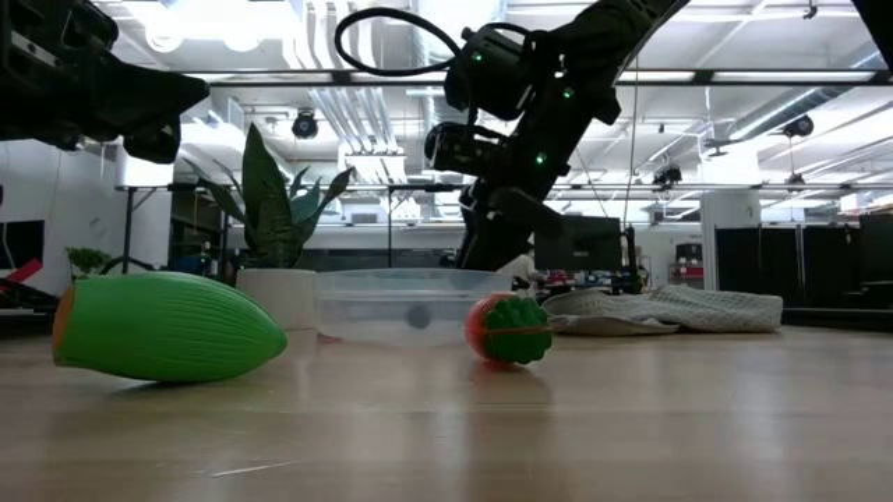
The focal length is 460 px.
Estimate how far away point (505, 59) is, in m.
0.400
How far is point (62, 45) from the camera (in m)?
0.358
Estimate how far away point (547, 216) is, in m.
0.332
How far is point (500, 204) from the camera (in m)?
0.328
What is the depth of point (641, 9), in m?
0.391
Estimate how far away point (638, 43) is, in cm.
38.7
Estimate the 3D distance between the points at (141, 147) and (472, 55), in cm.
31.8
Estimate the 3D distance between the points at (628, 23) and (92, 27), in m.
0.451
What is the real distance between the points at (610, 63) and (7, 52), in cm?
42.5
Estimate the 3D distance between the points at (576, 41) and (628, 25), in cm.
4.9
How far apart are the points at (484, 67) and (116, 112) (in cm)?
29.7
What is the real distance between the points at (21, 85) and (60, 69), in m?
0.049
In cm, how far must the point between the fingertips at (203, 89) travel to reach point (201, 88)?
0.4
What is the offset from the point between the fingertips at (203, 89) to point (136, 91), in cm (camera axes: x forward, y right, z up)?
-1.6, -4.5, -0.7
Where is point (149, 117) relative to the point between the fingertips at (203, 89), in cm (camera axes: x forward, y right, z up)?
0.2, -4.5, -2.3
